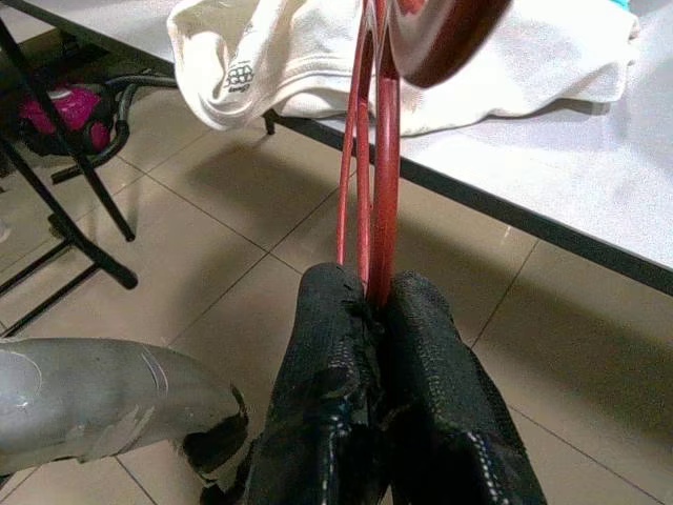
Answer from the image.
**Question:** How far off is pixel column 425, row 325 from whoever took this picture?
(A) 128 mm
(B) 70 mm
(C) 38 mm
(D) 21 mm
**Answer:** B

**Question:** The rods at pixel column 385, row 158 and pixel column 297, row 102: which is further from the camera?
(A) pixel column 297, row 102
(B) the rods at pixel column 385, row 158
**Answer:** A

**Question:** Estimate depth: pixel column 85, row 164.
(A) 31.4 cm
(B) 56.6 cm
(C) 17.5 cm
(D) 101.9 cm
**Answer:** D

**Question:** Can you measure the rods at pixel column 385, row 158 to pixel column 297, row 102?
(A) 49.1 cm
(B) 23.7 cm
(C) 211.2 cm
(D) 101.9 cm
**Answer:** B

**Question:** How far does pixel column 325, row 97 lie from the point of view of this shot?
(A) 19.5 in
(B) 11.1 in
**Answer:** B

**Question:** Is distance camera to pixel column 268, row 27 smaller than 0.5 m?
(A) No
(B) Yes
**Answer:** B

